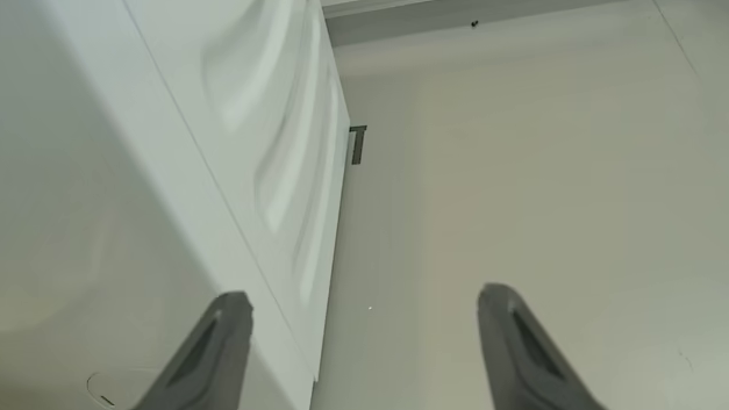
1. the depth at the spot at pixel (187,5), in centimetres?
32.7 centimetres.
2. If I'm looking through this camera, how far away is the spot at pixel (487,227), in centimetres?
62.0 centimetres.
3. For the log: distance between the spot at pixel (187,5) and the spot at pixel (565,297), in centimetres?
41.2 centimetres.
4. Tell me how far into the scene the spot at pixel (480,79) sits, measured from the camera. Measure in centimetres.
81.6 centimetres.
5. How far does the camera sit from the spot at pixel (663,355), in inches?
19.0 inches.
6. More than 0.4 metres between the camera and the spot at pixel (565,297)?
Yes.
